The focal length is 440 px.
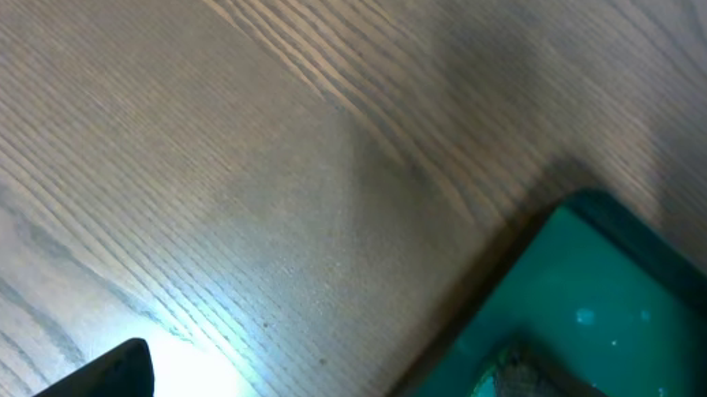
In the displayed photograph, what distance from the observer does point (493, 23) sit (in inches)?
13.12

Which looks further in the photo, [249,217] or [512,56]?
[512,56]

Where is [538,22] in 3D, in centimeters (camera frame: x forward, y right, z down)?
(33.7, 13.6, -13.0)

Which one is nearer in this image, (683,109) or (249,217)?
(249,217)

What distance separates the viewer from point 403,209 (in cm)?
31.0

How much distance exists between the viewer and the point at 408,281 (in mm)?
304

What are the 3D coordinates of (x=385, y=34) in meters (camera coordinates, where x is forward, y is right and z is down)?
(0.323, 0.022, -0.118)

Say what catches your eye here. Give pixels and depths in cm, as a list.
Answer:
- dark green rectangular tray (624, 289): 31.5 cm

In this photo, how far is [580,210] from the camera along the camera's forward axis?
0.318 m

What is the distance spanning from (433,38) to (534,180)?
4.92 inches

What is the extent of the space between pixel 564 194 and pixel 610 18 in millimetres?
140

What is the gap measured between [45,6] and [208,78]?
0.125 meters

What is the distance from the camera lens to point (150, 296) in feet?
0.930

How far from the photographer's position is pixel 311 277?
0.297 meters

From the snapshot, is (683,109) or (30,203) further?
(683,109)

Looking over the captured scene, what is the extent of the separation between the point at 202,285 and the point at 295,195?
0.283ft

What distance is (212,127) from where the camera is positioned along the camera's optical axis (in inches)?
11.85

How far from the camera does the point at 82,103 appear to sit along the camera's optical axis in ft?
0.959
